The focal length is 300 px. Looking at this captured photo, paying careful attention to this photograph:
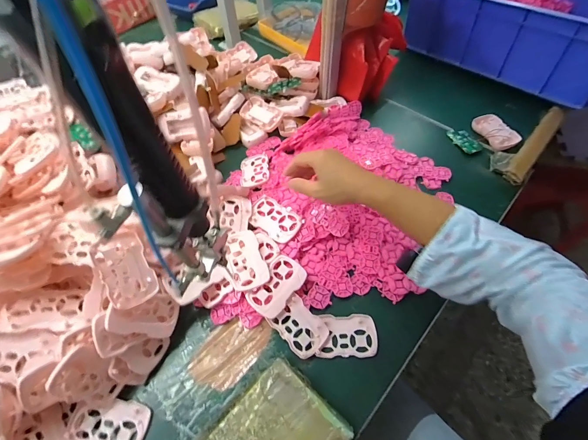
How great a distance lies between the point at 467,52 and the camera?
0.69m

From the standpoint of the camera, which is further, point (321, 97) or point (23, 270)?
point (321, 97)

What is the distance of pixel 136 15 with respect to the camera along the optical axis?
0.90 meters

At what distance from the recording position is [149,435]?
0.37 m

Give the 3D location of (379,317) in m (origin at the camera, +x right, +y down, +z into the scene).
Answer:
(0.120, 0.138, 0.429)

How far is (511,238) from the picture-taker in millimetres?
323

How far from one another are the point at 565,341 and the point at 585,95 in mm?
574

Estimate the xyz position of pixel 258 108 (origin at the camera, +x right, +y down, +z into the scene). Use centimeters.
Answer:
(-7.4, -23.4, 63.7)

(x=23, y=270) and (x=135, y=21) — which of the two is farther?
(x=135, y=21)

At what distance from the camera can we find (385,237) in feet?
1.58

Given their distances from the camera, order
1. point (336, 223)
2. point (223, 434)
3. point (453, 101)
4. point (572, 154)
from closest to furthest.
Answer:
point (223, 434)
point (336, 223)
point (453, 101)
point (572, 154)

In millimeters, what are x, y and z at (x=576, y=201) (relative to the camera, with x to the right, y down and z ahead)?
(1025, -69, 1101)

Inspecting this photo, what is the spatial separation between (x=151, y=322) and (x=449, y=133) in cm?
64.5

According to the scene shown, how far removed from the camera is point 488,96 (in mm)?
708

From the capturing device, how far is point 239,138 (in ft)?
2.05

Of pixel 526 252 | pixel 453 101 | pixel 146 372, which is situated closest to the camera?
pixel 526 252

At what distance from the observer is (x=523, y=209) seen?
1369 millimetres

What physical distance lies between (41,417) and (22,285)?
0.526 feet

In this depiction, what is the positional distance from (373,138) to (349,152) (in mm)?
99

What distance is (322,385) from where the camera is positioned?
0.39 m

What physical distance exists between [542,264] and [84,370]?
0.50m

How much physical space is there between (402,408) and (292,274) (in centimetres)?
29.3

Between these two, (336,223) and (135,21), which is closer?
(336,223)
